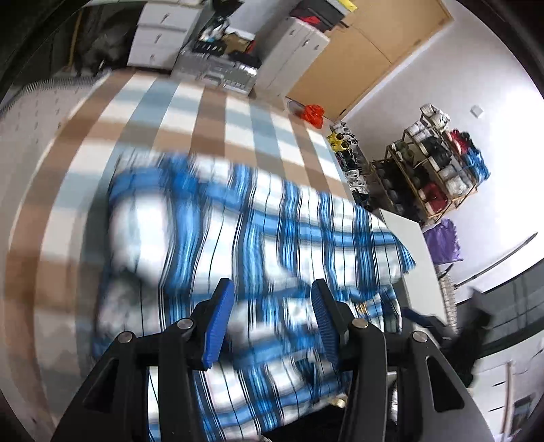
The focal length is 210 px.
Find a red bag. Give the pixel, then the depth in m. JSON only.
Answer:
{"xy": [313, 114], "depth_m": 1.606}

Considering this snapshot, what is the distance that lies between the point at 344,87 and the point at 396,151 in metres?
0.91

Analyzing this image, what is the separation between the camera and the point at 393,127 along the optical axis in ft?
5.01

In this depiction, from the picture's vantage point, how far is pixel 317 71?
4.746ft

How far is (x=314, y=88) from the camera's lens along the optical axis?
1631 millimetres

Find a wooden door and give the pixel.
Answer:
(367, 54)

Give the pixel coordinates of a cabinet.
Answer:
(292, 51)

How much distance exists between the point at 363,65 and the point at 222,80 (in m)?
1.47

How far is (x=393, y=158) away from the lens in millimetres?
1327

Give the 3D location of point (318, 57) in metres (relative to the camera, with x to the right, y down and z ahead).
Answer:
(0.400, -1.518, 1.303)

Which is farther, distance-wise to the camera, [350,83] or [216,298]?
[350,83]

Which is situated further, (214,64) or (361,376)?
(214,64)

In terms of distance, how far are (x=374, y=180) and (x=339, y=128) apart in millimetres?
878

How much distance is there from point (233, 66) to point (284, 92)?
0.51 metres

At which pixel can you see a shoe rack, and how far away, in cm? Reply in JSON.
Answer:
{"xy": [432, 163], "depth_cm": 96.7}

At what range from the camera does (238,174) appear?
327mm

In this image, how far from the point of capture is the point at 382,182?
1442 millimetres

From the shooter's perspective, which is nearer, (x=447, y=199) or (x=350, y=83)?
(x=447, y=199)

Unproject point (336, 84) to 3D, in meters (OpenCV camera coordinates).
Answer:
(0.626, -1.439, 1.584)

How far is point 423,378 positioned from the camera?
4.0cm

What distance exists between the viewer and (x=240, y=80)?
87.7 cm
